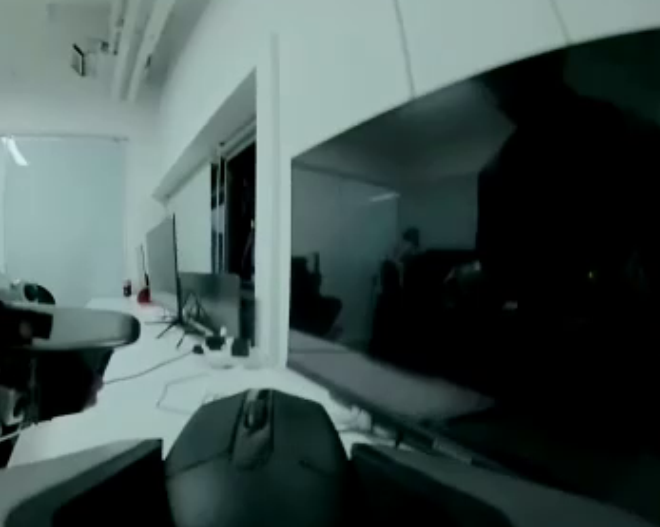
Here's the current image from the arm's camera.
[request] distance camera the spot at pixel x=128, y=177
(in inches)
[reply] about 91.6 inches
[request] Determine the distance from the spot at pixel x=82, y=236 to the spot at pixel x=419, y=234. (in inches)
[reply] about 113.9 inches
[request] What is the depth value of the spot at pixel x=419, y=234? (in inches)
[reply] about 12.0 inches
[request] Judging from the image, how far is the spot at pixel x=328, y=280 from the spot at pixel x=128, y=177? (in inches)
[reply] about 111.5 inches
[request] How far would I have to move to get from the spot at pixel x=82, y=440 to the spot at pixel x=427, y=175 in a straight line? (in inches)
[reply] about 23.5 inches
